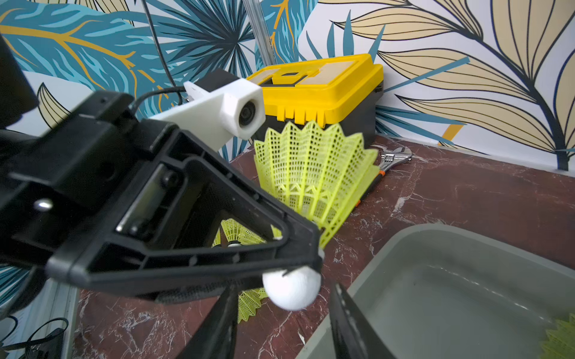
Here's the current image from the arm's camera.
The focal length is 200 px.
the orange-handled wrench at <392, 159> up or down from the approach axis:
Down
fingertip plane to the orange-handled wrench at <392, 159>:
319 mm
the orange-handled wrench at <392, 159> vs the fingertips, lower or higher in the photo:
Higher
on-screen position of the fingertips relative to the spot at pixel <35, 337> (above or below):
Above
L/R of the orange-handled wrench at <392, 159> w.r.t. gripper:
Right
